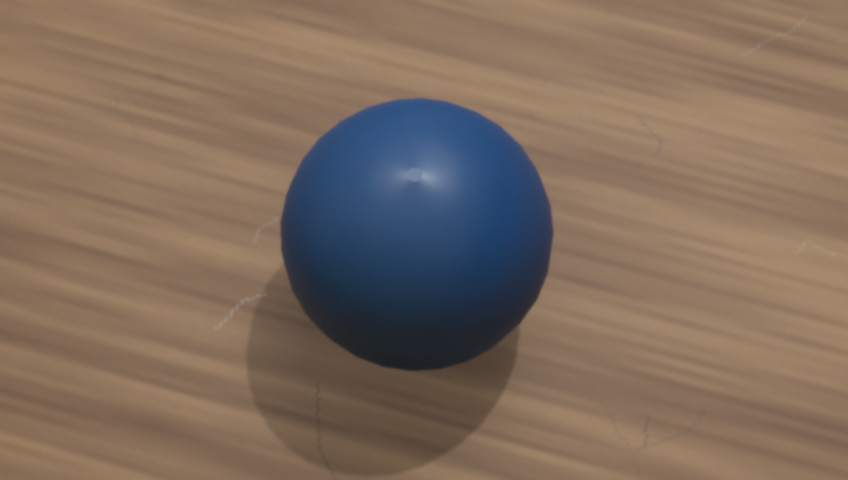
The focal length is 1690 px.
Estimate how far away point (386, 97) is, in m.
0.40
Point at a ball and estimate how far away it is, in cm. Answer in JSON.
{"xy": [416, 234], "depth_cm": 32.4}
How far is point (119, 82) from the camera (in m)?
0.40
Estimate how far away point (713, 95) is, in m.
0.40
